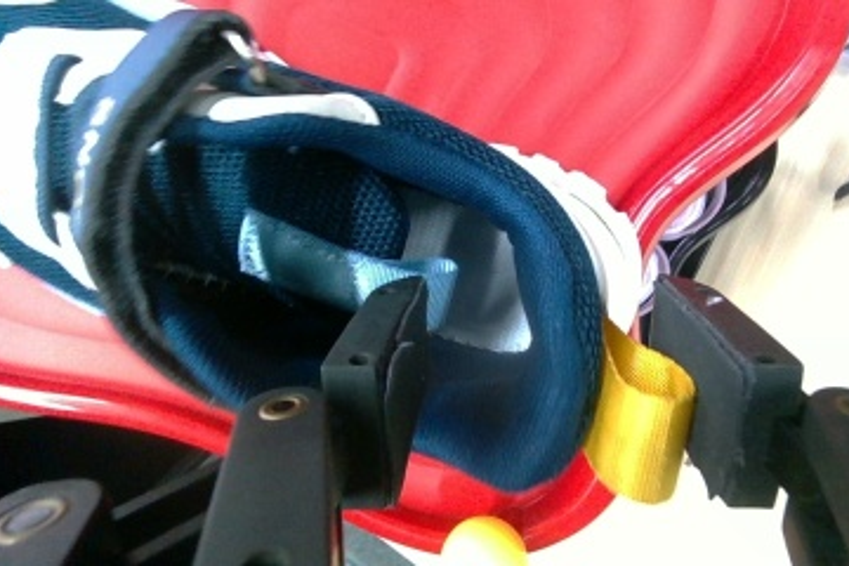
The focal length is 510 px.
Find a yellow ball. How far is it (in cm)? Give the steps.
Position in the image: (484, 543)
Edge pixels: (446, 541), (522, 541)
Apparent size = 522 - 446 = 76 px
Physical size: about 2.7 cm
Depth = focal length * physical size / apparent size = 510 * 2.7 / 76 = 18.1 cm
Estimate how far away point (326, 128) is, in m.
0.10
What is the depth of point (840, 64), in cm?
42.3
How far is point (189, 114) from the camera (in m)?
0.09
